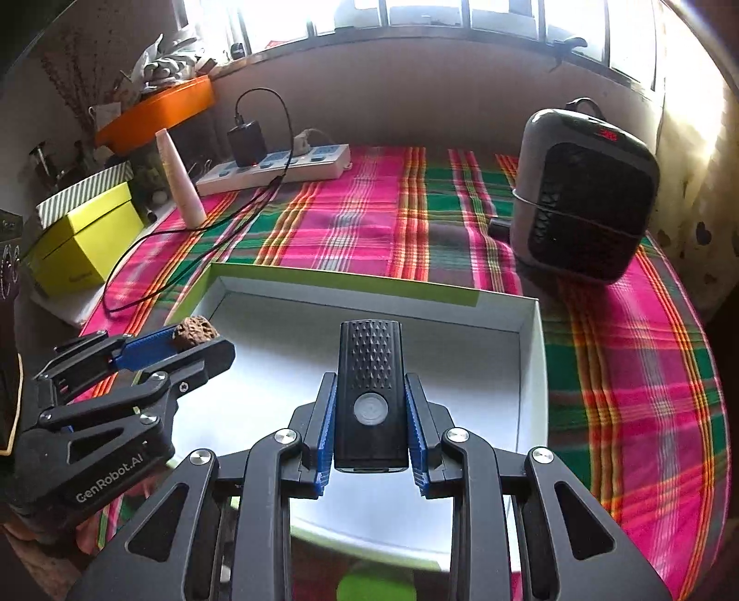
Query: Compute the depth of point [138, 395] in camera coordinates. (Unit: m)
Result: 0.081
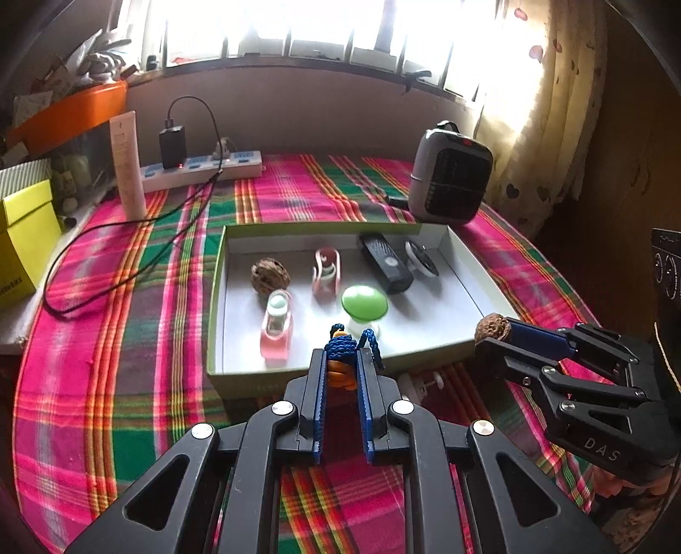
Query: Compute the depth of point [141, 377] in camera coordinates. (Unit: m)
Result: 0.141
